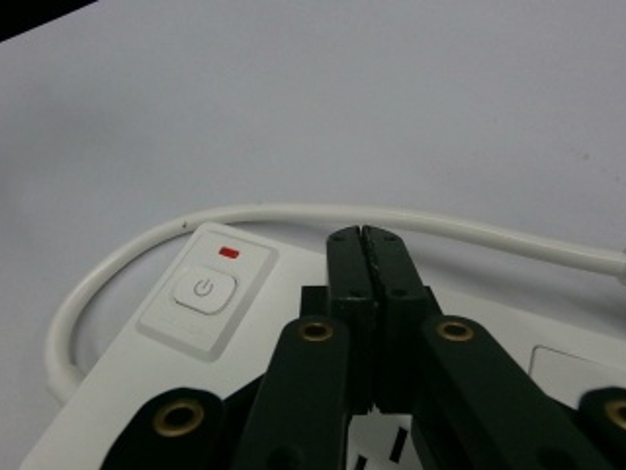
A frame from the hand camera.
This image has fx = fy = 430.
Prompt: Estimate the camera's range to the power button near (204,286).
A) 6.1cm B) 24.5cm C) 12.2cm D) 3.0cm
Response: C

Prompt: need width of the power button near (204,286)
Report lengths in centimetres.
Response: 1.2cm

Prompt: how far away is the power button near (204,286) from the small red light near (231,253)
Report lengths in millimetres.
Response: 13mm

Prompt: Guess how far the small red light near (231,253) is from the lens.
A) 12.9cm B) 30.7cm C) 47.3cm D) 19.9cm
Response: A

